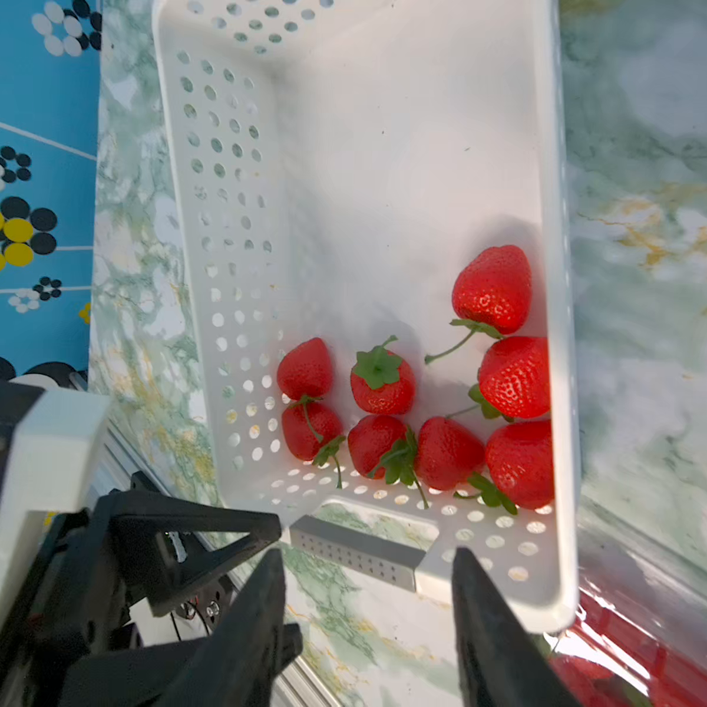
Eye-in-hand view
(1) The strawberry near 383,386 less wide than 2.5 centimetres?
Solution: nope
